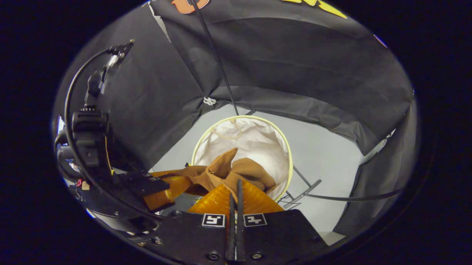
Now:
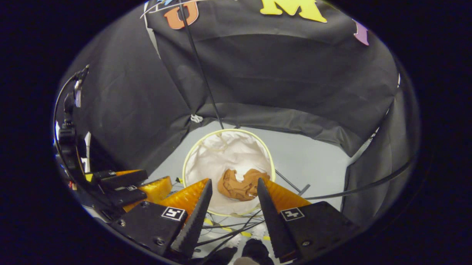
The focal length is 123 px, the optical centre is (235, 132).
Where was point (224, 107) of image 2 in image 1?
[239, 90]
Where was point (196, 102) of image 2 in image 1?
[209, 84]
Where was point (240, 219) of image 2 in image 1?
hidden
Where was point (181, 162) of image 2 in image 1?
[191, 149]
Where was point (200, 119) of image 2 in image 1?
[213, 101]
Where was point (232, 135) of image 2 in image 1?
[248, 123]
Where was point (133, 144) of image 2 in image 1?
[143, 128]
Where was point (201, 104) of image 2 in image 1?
[215, 86]
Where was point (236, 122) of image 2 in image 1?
[251, 107]
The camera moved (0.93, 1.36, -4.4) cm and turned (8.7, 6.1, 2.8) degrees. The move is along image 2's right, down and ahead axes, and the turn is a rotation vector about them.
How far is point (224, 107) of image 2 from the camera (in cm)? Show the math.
Match in image 1: (239, 90)
Lens distortion: too large to triangulate
Depth: about 99.2 cm
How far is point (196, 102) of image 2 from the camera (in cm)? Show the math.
Match in image 1: (209, 84)
Lens distortion: too large to triangulate
Depth: about 107.2 cm
